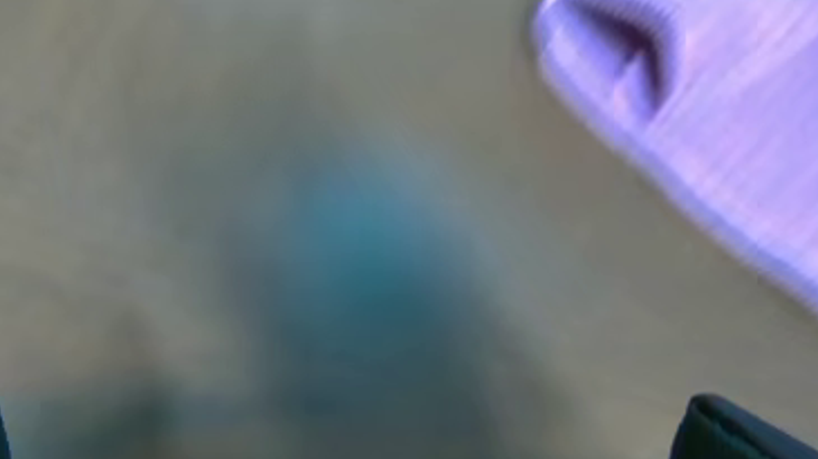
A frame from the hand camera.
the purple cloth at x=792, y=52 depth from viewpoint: 29.8 cm
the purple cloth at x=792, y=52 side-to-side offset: right 19.0 cm
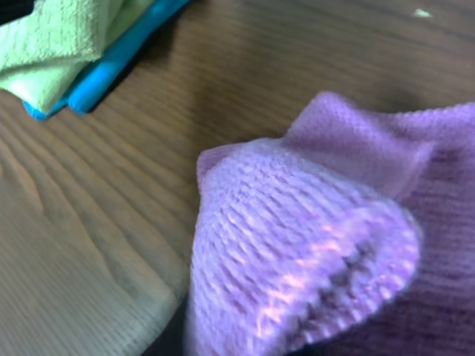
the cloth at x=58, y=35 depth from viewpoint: 17.7 cm
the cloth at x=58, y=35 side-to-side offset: left 9.2 cm
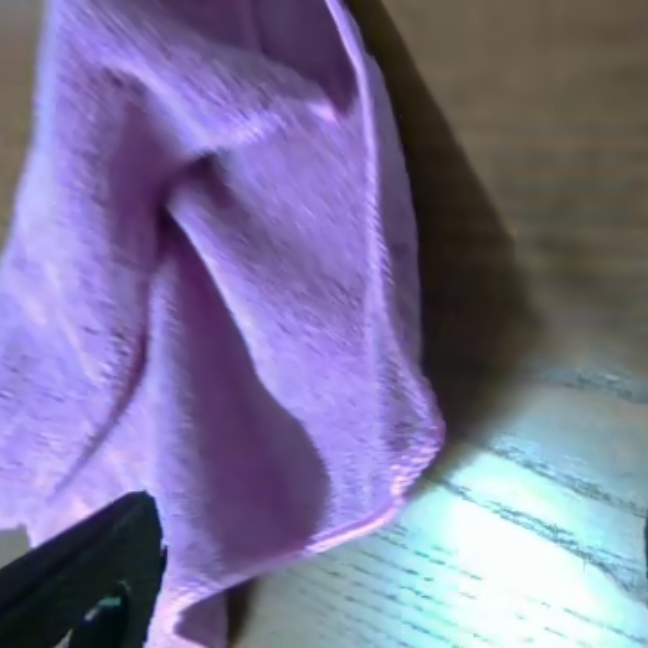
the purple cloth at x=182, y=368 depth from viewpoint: 18.1 cm
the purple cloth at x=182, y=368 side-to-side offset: left 6.6 cm
